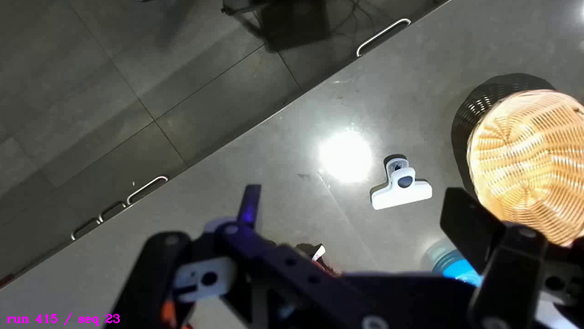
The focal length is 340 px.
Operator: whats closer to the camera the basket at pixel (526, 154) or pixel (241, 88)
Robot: the basket at pixel (526, 154)
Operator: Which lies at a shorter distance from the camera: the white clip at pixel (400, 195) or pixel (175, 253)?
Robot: pixel (175, 253)
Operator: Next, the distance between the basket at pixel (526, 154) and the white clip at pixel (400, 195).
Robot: about 7.5 inches
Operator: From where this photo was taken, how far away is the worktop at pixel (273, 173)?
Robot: about 20.5 inches
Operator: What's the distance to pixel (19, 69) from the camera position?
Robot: about 55.5 inches
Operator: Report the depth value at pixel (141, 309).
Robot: about 3.1 inches
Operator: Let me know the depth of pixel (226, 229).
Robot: about 4.5 inches
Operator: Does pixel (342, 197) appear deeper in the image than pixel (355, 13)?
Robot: no
